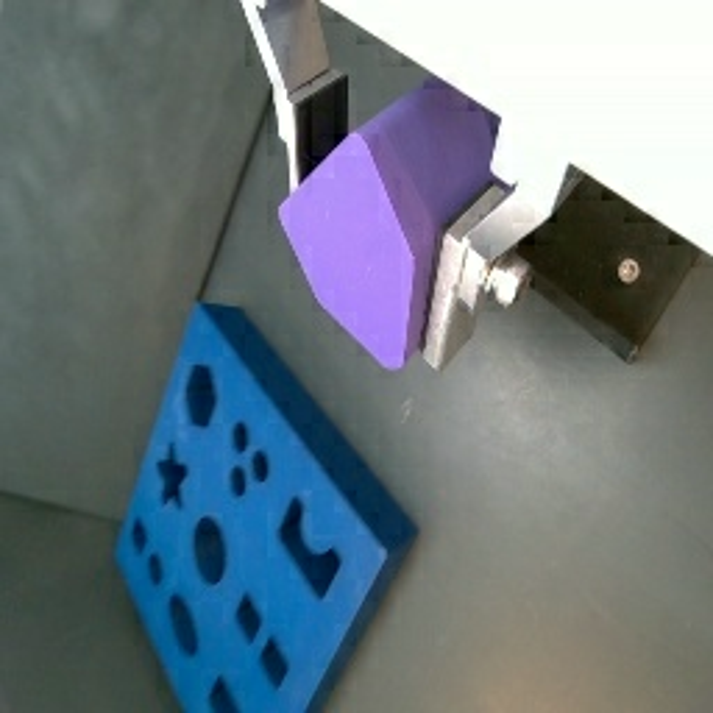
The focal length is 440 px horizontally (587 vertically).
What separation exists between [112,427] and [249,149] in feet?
0.895

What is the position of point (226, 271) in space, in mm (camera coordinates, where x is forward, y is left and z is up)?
(427, 119, 65)

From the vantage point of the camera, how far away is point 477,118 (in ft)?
0.418

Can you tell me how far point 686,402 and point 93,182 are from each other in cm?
46.3

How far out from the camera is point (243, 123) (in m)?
0.394

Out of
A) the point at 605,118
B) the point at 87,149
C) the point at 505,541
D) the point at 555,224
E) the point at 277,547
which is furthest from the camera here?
the point at 87,149

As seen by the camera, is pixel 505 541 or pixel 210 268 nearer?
pixel 505 541

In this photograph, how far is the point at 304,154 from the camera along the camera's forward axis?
148 millimetres

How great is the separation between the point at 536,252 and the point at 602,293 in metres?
0.041

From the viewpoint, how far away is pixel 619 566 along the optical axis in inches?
9.65

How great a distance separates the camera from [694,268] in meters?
0.227

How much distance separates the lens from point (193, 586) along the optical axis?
37.4cm

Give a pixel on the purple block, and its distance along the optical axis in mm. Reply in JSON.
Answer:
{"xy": [385, 221], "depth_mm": 111}

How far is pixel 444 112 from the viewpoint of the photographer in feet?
0.401

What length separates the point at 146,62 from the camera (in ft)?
1.202

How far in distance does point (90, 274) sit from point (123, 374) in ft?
0.278

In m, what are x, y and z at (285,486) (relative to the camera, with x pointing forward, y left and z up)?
(0.318, 0.046, -0.069)

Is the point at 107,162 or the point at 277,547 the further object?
the point at 107,162
